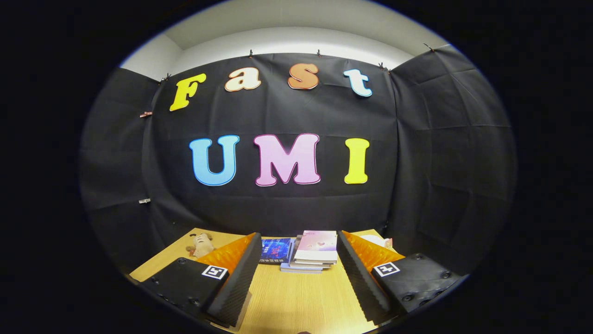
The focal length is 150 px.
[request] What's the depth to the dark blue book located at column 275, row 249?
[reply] 0.563 m
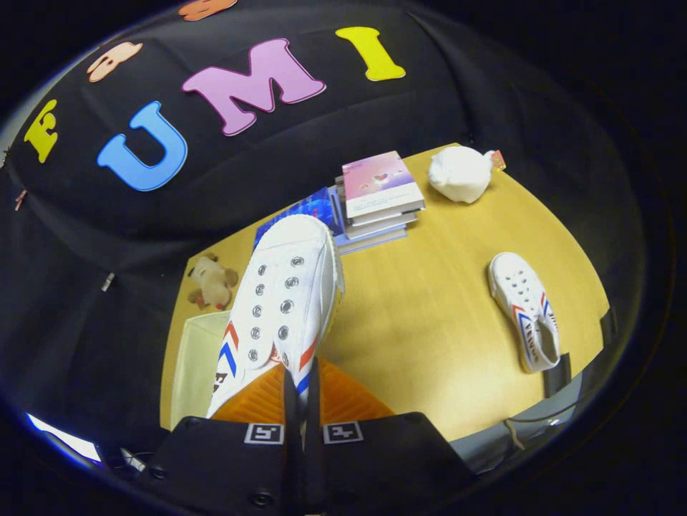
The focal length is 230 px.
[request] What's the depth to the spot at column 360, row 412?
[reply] 0.079 m
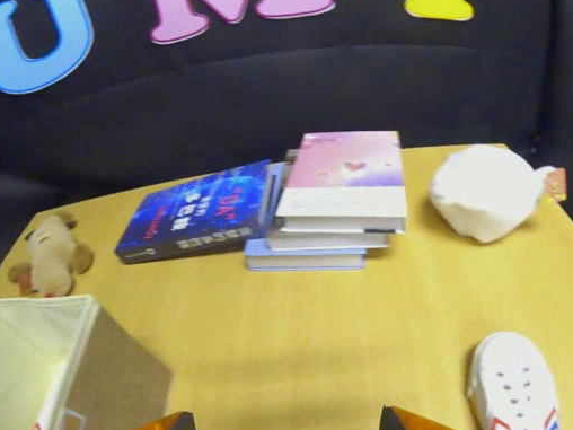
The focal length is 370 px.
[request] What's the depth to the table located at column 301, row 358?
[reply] 0.389 m
